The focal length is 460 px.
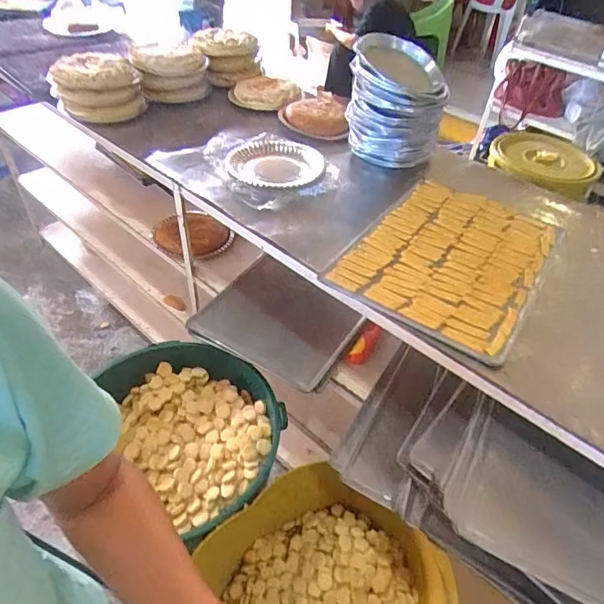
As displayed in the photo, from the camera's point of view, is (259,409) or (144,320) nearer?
(259,409)

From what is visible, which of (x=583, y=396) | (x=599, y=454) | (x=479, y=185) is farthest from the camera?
(x=479, y=185)

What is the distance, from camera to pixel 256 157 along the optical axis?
1.086m

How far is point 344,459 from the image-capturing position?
2.706 feet

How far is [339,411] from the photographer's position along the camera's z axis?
45.76 inches

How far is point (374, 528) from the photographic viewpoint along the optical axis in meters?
0.948

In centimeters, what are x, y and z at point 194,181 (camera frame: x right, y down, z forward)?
(-24.1, -27.3, 103.6)

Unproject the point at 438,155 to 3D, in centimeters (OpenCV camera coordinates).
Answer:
(31.7, -33.9, 105.5)

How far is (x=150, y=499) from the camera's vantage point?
1.296ft

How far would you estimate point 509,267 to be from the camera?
0.839 metres

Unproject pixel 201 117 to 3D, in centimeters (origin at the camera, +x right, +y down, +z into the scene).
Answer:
(-27.5, -50.3, 125.7)

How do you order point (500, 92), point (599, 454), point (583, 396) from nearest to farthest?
point (599, 454) → point (583, 396) → point (500, 92)

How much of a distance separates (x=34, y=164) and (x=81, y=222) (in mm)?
349

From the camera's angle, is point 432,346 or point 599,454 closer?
point 599,454

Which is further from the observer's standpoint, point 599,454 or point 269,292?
point 269,292

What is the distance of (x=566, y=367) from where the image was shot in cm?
68.0

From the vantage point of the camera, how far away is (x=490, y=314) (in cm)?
74.0

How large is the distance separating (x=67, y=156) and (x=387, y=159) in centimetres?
115.5

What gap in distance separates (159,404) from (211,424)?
0.138 metres

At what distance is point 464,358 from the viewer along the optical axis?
68.7cm

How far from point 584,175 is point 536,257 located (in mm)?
1315

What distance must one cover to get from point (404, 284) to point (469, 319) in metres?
0.128

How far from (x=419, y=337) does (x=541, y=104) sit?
1.906 meters
